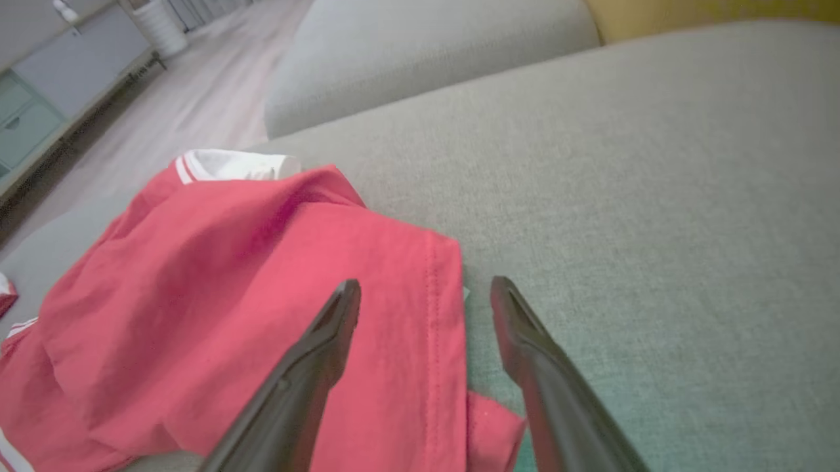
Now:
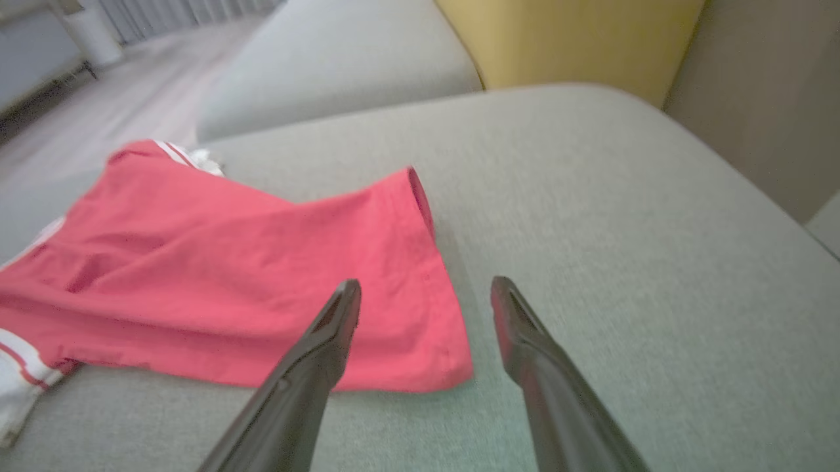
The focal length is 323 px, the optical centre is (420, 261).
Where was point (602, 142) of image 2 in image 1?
out of view
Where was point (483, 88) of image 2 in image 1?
[600, 41]
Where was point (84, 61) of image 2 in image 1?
[154, 53]
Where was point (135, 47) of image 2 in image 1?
[197, 33]
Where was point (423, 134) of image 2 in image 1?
[568, 110]
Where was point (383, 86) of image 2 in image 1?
[475, 45]
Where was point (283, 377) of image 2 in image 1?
on the gripper
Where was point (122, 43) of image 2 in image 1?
[185, 31]
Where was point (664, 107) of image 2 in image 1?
out of view
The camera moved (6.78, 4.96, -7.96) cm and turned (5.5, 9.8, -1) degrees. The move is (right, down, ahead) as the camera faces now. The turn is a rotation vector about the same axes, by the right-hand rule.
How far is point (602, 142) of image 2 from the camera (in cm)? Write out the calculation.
Match in image 1: out of view, so can't triangulate
Depth by eye ≈ 31.2 cm
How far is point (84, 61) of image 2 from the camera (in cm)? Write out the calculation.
Match in image 1: (154, 53)
Lens distortion: too large to triangulate
Depth by eye ≈ 220.6 cm
